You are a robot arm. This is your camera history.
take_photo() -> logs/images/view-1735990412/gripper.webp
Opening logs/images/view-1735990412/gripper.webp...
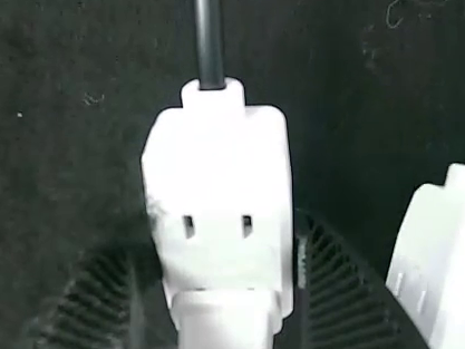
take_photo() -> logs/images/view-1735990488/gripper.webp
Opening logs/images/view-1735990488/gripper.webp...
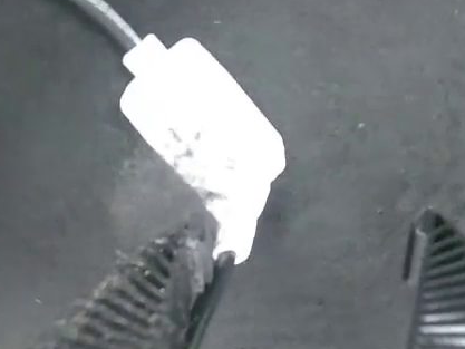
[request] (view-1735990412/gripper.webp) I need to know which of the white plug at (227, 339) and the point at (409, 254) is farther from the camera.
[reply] the point at (409, 254)
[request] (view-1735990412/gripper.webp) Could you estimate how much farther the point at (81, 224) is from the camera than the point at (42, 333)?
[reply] around 0.059 m
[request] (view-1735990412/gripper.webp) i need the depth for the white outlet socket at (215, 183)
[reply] around 0.104 m
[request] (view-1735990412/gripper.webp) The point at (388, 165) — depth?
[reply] around 0.150 m
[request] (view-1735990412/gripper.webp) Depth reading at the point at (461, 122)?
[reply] around 0.148 m
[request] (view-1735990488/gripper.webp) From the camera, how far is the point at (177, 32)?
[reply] around 0.158 m
